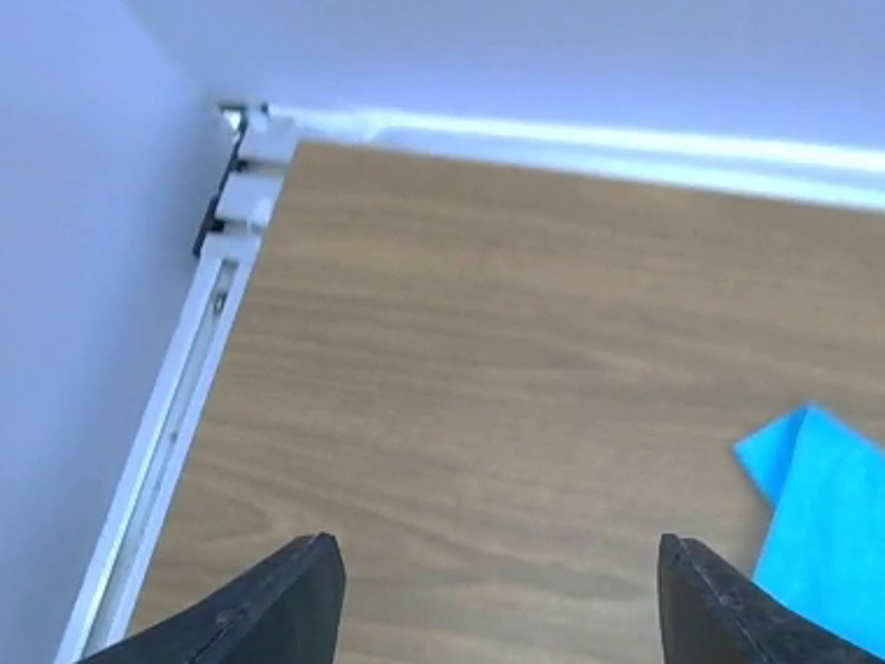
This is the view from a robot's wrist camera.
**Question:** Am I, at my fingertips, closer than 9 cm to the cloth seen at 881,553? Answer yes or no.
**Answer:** No

